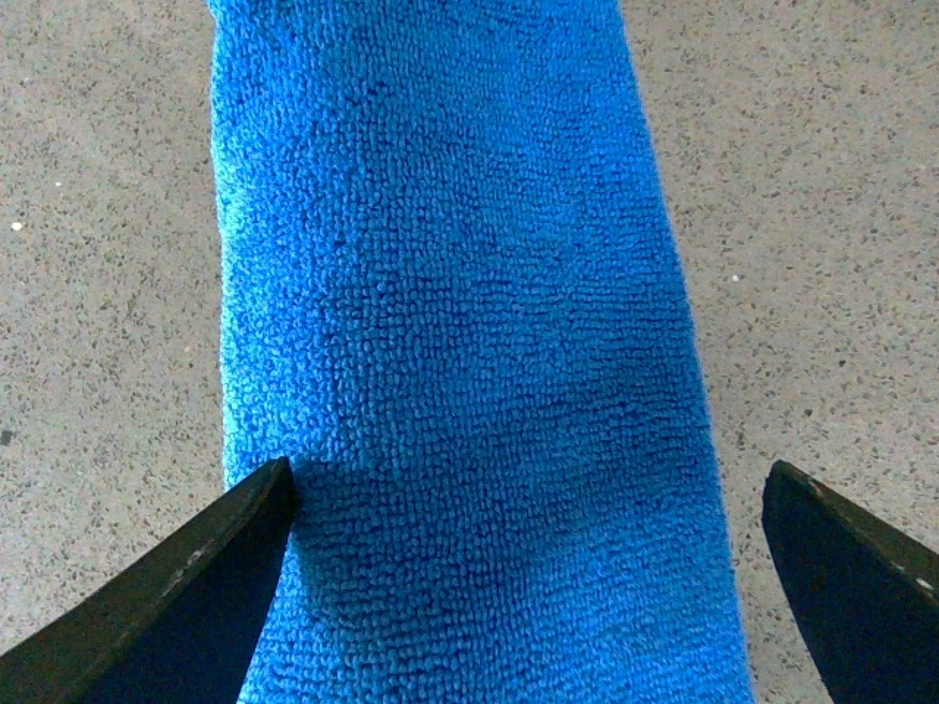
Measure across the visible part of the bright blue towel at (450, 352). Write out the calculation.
Real size ≈ 9.6 cm
Endpoints: (223, 362), (692, 342)
Size in pixels = √((692 - 223)² + (362 - 342)²) = 469 px
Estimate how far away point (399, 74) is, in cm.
11.2
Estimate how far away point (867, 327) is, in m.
0.242
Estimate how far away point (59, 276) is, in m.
0.298
